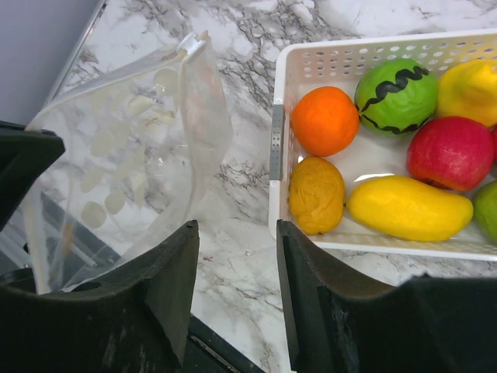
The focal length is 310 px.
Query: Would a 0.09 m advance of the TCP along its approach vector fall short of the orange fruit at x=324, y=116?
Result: Yes.
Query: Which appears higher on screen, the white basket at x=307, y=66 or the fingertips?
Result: The white basket at x=307, y=66.
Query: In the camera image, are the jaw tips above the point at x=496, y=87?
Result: No.
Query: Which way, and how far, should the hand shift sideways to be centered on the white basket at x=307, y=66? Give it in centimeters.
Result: Right 7.3 cm.
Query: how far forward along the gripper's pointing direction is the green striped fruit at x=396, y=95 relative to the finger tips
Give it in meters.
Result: 0.176 m.
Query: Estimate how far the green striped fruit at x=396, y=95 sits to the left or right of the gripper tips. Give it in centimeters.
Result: Right 14.8 cm.
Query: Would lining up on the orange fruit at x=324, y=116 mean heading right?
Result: Yes.
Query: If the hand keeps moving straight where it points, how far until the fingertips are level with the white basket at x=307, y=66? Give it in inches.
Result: 10.0 in.
